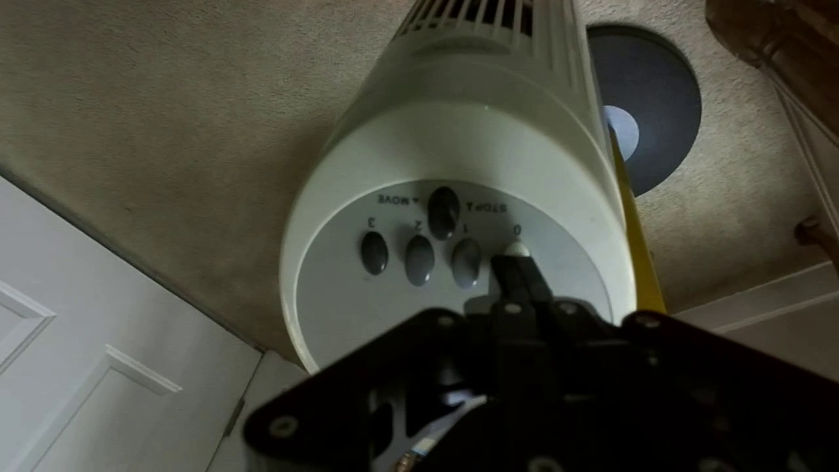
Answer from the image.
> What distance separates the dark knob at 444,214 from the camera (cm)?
~16.2 cm
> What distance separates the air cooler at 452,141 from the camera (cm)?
~15.8 cm
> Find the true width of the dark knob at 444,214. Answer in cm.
~1.1 cm
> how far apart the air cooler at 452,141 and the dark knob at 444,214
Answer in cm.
~2.4 cm
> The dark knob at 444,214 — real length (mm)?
~18 mm
